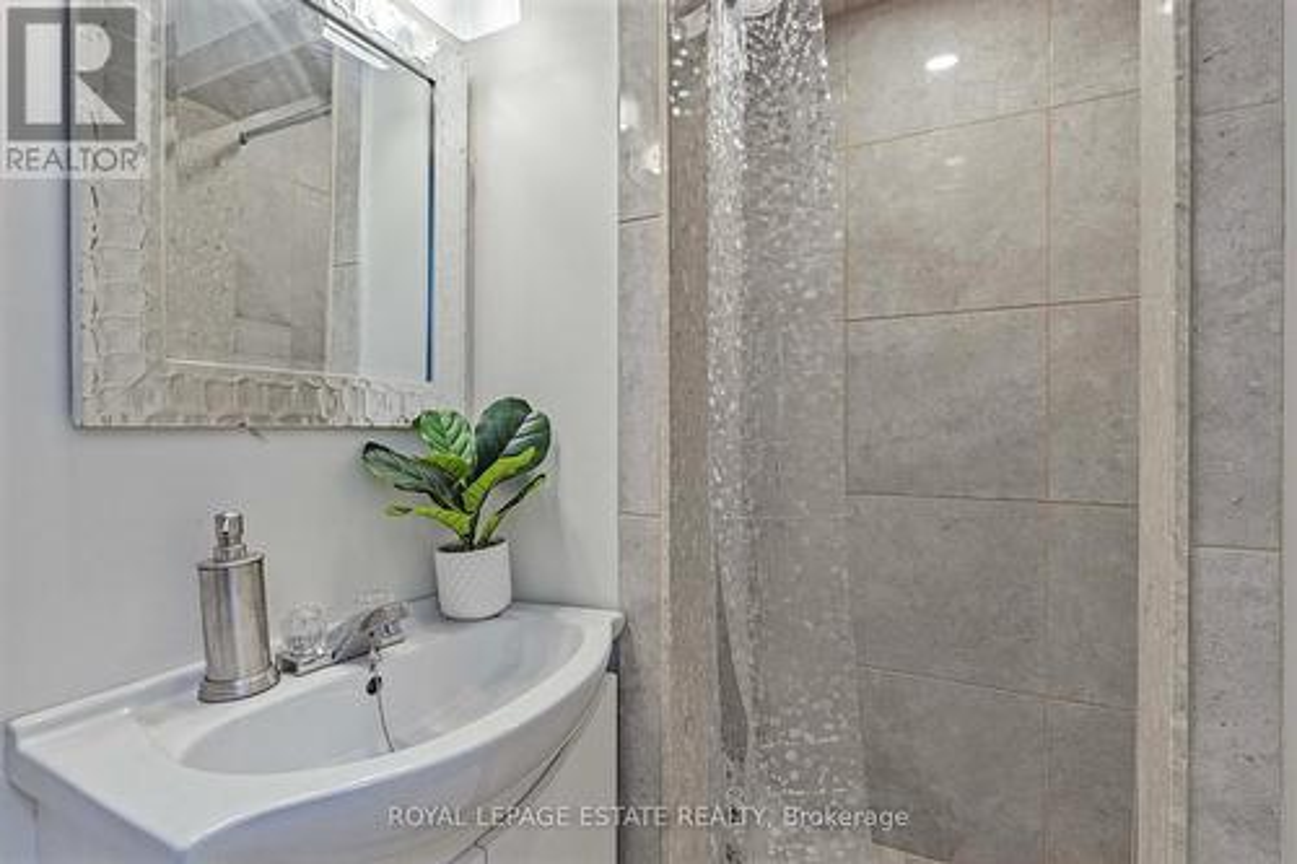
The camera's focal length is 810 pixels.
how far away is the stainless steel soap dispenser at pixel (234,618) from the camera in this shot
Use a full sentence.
The stainless steel soap dispenser at pixel (234,618) has a depth from the camera of 75.5 centimeters.
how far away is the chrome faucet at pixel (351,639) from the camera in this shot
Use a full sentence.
The chrome faucet at pixel (351,639) has a depth from the camera of 86.2 centimeters.
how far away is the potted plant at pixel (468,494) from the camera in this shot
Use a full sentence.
The potted plant at pixel (468,494) has a depth from the camera of 98.6 centimeters.
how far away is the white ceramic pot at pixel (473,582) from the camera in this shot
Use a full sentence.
The white ceramic pot at pixel (473,582) has a depth from the camera of 99.7 centimeters.
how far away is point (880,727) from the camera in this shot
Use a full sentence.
Point (880,727) has a depth from the camera of 145.0 centimeters.
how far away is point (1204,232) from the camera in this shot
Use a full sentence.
Point (1204,232) has a depth from the camera of 74.7 centimeters.
